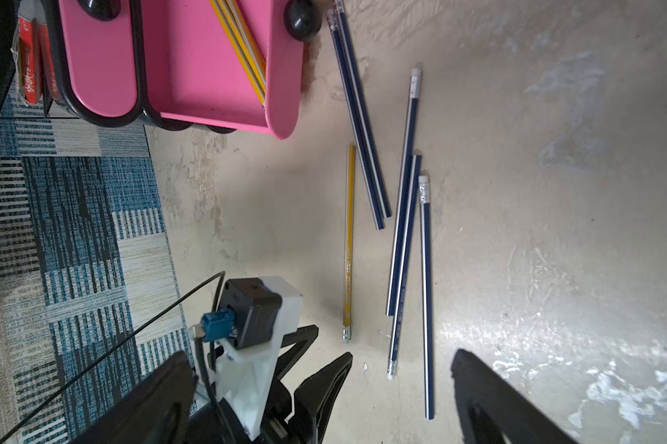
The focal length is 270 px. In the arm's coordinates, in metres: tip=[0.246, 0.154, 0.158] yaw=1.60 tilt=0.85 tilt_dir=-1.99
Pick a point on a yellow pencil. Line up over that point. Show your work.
Yellow pencil: at (351, 149)
Where the gripper would land: (468, 270)
Error right in the image ≈ -0.105 m
Error up in the image ≈ 0.086 m
Image right, in the arm's axes = (cos(yaw), sin(yaw)) = (cos(1.60), sin(1.60)) = (-0.029, 1.000)
Image up, in the arm's axes = (-sin(yaw), cos(yaw)) = (-1.000, -0.029)
Move = error right × image right + error up × image up = -0.105 × (-0.029, 1.000) + 0.086 × (-1.000, -0.029) = (-0.083, -0.107) m
Target = tip + move = (0.246, 0.154) + (-0.083, -0.107) = (0.163, 0.047) m
Distance to move = √((-0.083)² + (-0.107)²) = 0.135 m
Lined up already (within 0.02 m)? 0.135 ≥ 0.02, so no
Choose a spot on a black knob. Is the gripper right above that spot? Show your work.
Black knob: at (300, 12)
Where the gripper would land: (468, 270)
Error right in the image ≈ -0.115 m
Error up in the image ≈ 0.179 m
Image right, in the arm's axes = (cos(yaw), sin(yaw)) = (cos(1.60), sin(1.60)) = (-0.029, 1.000)
Image up, in the arm's axes = (-sin(yaw), cos(yaw)) = (-1.000, -0.029)
Move = error right × image right + error up × image up = -0.115 × (-0.029, 1.000) + 0.179 × (-1.000, -0.029) = (-0.176, -0.120) m
Target = tip + move = (0.246, 0.154) + (-0.176, -0.120) = (0.070, 0.034) m
Distance to move = √((-0.176)² + (-0.120)²) = 0.213 m
Lined up (within 0.02 m)? 0.213 ≥ 0.02, so no
